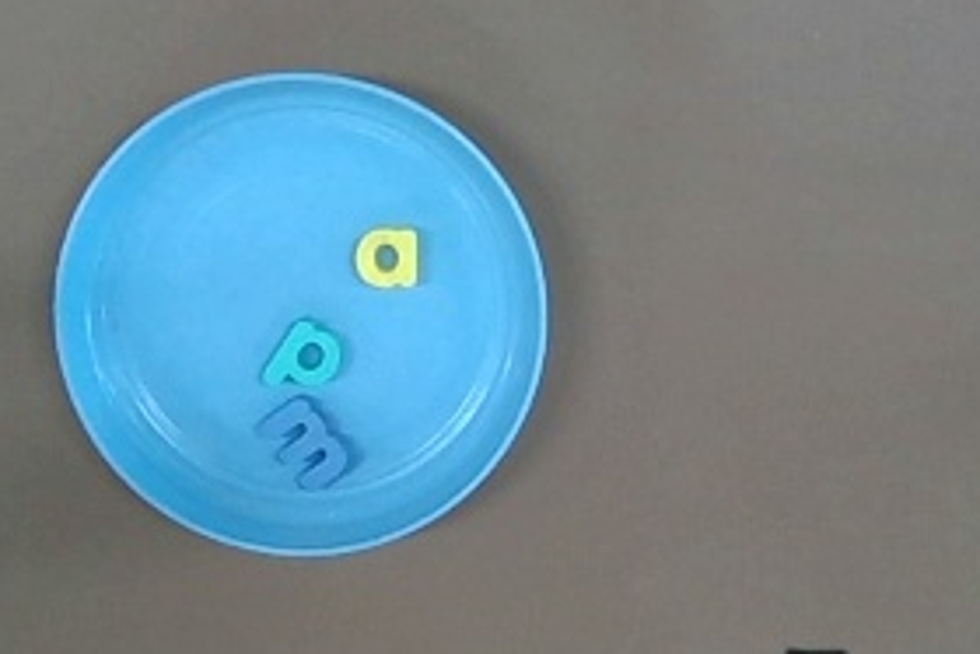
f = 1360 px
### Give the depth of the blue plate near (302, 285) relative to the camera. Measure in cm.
56

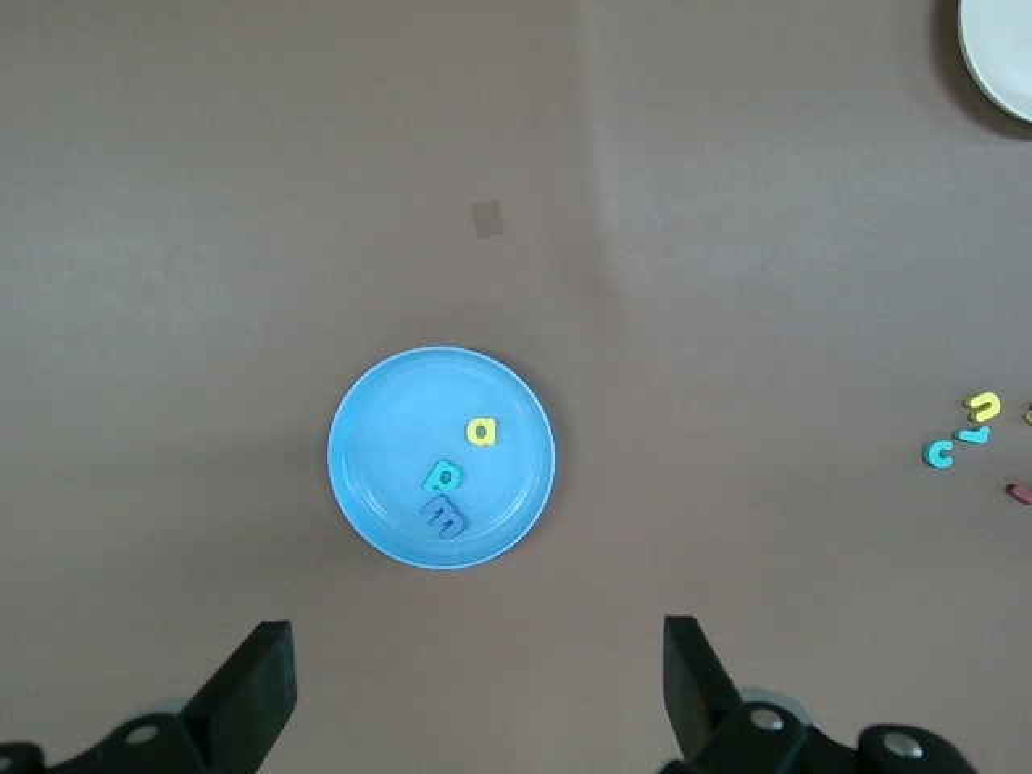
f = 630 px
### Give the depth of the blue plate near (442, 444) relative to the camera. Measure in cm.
56

